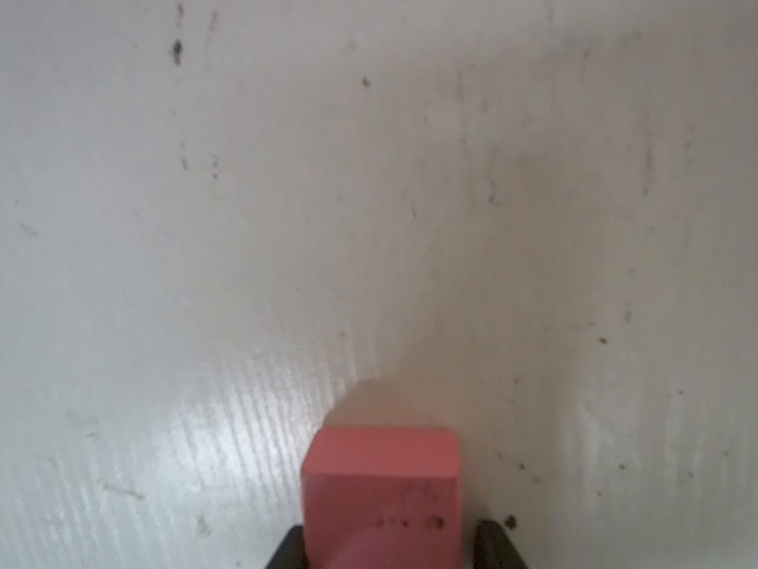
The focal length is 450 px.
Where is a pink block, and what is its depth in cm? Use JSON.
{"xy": [381, 476], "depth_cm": 7.8}
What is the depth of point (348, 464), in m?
0.080
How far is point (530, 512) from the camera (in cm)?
10.3
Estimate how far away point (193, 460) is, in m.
0.105
